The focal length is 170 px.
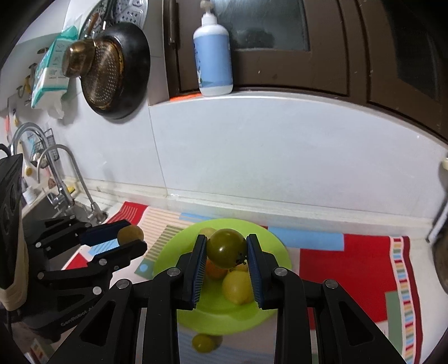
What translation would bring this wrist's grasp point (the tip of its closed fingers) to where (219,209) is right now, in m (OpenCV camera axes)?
(-0.015, -0.002, 0.217)

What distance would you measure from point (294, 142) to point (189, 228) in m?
0.243

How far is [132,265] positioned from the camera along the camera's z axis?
0.886 ft

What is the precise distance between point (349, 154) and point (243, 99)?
0.190 meters

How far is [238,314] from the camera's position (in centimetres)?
18.9

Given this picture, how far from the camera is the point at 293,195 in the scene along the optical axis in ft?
0.972

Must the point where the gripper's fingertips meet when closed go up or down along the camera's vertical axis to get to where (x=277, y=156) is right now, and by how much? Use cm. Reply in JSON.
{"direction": "up", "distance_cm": 9.5}

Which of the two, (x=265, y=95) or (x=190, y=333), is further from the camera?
(x=265, y=95)

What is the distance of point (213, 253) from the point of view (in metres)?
0.107

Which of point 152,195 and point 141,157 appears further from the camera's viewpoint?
point 152,195

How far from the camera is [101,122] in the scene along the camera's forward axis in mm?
326

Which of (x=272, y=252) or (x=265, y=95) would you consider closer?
(x=265, y=95)

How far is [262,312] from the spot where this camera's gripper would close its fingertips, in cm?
14.1

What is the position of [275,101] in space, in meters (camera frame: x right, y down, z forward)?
(0.070, -0.133, 0.219)

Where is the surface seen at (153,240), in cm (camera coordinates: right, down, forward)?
(-15.2, 9.8, 32.7)

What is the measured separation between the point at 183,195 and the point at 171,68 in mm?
286

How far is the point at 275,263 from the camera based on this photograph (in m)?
0.088

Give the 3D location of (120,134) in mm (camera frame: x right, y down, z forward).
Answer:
(-248, -135, 332)

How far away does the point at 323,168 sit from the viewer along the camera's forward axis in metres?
0.251

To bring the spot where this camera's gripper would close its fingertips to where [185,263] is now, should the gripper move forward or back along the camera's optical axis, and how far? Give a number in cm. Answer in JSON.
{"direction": "back", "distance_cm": 4.1}

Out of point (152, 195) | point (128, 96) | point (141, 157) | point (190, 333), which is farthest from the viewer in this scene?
point (152, 195)

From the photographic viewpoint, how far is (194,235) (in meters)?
0.315

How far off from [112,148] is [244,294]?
1.430ft

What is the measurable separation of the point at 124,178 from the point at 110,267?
0.372 meters

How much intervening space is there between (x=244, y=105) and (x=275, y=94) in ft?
0.188

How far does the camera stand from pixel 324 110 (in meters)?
0.202

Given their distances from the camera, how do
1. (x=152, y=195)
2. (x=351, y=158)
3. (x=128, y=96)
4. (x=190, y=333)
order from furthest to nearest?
1. (x=152, y=195)
2. (x=128, y=96)
3. (x=351, y=158)
4. (x=190, y=333)
